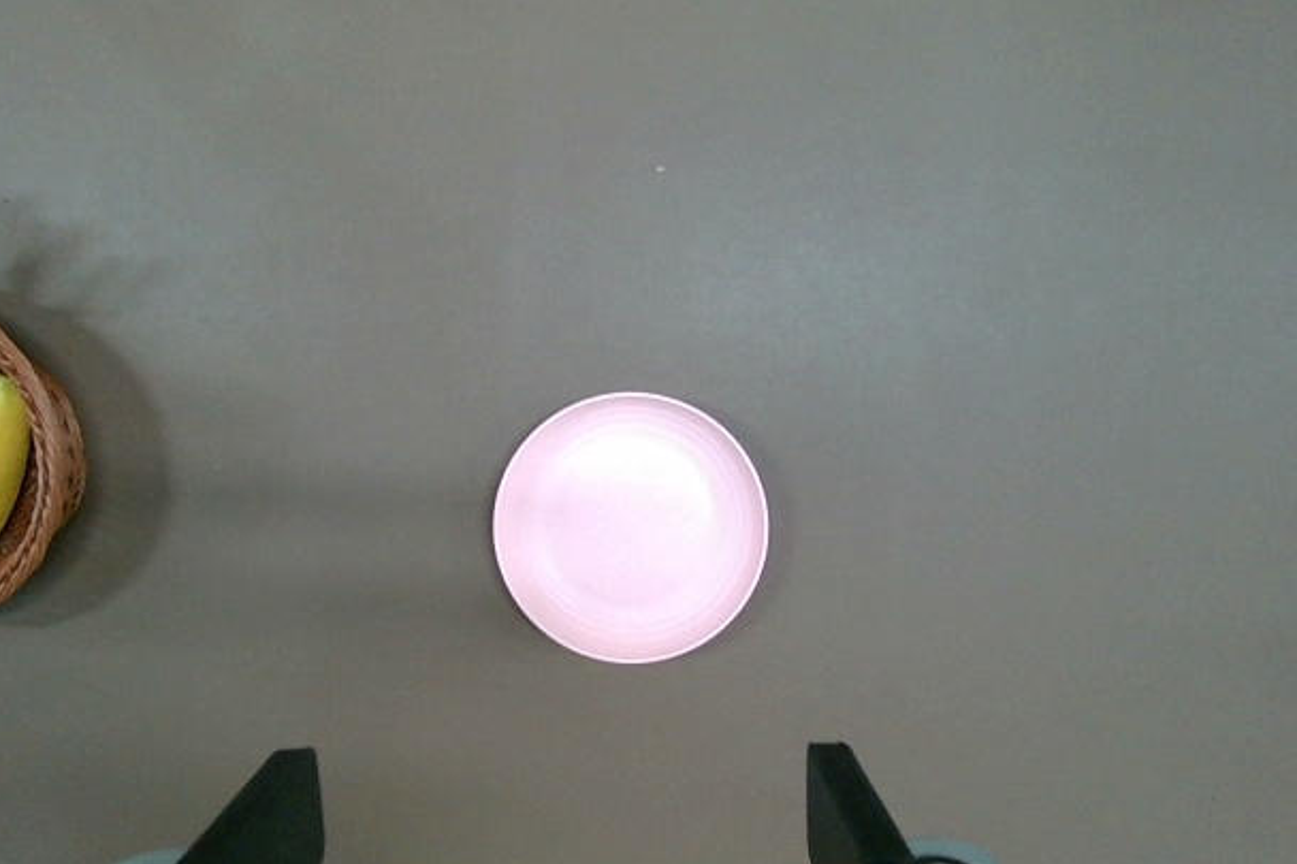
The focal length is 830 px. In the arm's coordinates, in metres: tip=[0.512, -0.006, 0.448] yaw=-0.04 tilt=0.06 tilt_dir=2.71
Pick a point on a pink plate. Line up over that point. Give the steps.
Pink plate: pixel (630, 502)
Going straight down, the gripper lands at: (632, 487)
Offset right in the picture ≈ -0.002 m
Offset up in the picture ≈ -0.010 m
Picture right, in the arm's axes = (cos(yaw), sin(yaw)) = (cos(-0.04), sin(-0.04)) = (0.999, -0.040)
Picture up, in the arm's axes = (-sin(yaw), cos(yaw)) = (0.040, 0.999)
Move = offset right × picture right + offset up × picture up = -0.002 × (0.999, -0.040) + (-0.010) × (0.040, 0.999) = (-0.002, -0.010) m
Goal = tip + move = (0.512, -0.006) + (-0.002, -0.010) = (0.510, -0.016) m
Distance to move = √((-0.002)² + (-0.010)²) = 0.010 m
Lined up before moving (within 0.02 m)? 0.010 < 0.02, so yes
